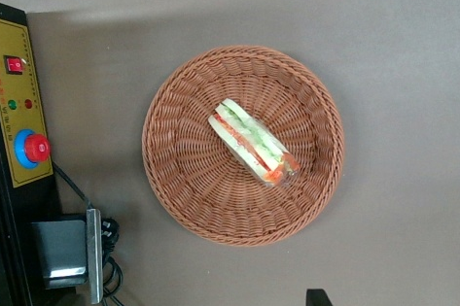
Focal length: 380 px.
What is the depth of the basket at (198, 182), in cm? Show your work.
True size ≈ 29.3 cm
Edge pixels: (142, 146), (343, 146)
Size in the image = 343 - 142 = 201 px
Depth = focal length · true size / size in the image = 380 · 29.3 / 201 = 55.4 cm
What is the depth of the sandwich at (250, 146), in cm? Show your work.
True size ≈ 5.4 cm
Edge pixels: (238, 159), (266, 130)
Size in the image = √((266 - 238)² + (159 - 130)²) = 40 px
Depth = focal length · true size / size in the image = 380 · 5.4 / 40 = 51.3 cm
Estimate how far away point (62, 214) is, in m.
0.64
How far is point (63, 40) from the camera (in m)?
0.59
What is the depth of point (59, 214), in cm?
63.8
